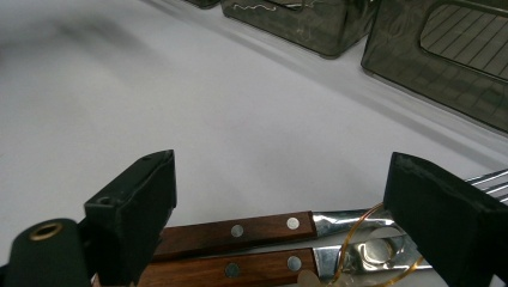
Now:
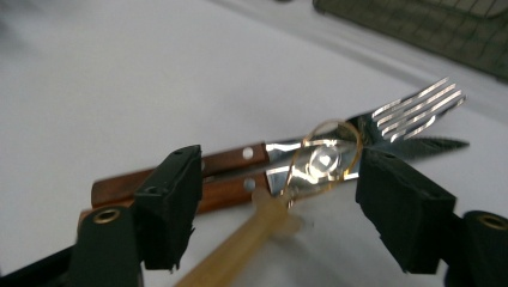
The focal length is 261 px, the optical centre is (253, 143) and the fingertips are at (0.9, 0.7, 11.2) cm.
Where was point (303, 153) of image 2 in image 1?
[359, 231]
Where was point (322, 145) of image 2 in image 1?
[383, 225]
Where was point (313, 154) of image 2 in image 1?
[370, 235]
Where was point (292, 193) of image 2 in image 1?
[347, 282]
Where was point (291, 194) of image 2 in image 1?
[345, 283]
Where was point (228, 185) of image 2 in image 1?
[268, 261]
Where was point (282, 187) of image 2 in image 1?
[331, 270]
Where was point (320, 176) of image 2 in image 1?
[378, 263]
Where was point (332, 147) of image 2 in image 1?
[395, 228]
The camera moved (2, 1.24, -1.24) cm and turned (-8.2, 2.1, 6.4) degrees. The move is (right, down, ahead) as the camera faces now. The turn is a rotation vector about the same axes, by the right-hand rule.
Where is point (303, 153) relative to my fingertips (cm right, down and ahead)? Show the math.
Match in image 1: (359, 231)
Lens distortion: small
Corrected for the turn = (359, 231) rotated by (8.2, -2.1, -6.4) degrees = (351, 179)
Parallax in x = 351 - 303 = 48 px
Pixels from centre = 351 - 253 = 98 px
Depth = (focal length * move right - pixels from centre * move ahead) / parallax = (261 * 2 - 98 * (-1.24)) / 48 = (522 - (-121.52)) / 48 = 643.52 / 48 = 13.4 cm
Right of the camera = (x - centre x) * depth / focal length = (303 - 253) * 13.4 / 261 = 2.6 cm
Down from the camera = (y - centre y) * depth / focal length = (153 - 143) * 13.4 / 261 = 0.5 cm
From the fingertips = (right, down, depth) - fingertips = (2.6, 0.5, 13.4) - (0.9, 0.7, 11.2) = (1.7, -0.2, 2.2) cm
Between the fingers? no
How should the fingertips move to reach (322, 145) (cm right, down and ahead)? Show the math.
Match in image 1: (383, 225)
Lens distortion: small
Corrected for the turn = (383, 225) rotated by (8.2, -2.1, -6.4) degrees = (374, 171)
Parallax in x = 374 - 322 = 52 px
Pixels from centre = 374 - 253 = 121 px
Depth = (focal length * move right - pixels from centre * move ahead) / parallax = (261 * 2 - 121 * (-1.24)) / 52 = (522 - (-150.04)) / 52 = 672.04 / 52 = 12.9 cm
Right of the camera = (x - centre x) * depth / focal length = (322 - 253) * 12.9 / 261 = 3.4 cm
Down from the camera = (y - centre y) * depth / focal length = (145 - 143) * 12.9 / 261 = 0.1 cm
From the fingertips = (right, down, depth) - fingertips = (3.4, 0.1, 12.9) - (0.9, 0.7, 11.2) = (2.5, -0.6, 1.7) cm
Between the fingers? no
